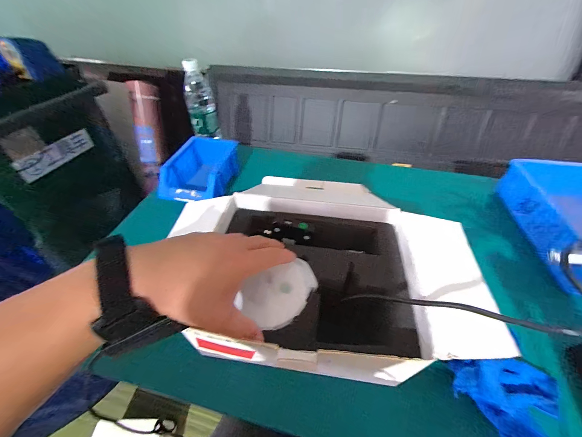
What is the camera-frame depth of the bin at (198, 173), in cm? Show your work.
Edge pixels: (160, 169), (239, 169)
Physical size across the line of sight ~ 19.3 cm
Size in the image = 239 - 160 = 79 px
Focal length ~ 240 px
Depth = focal length * physical size / size in the image = 240 * 19.3 / 79 = 58.6 cm
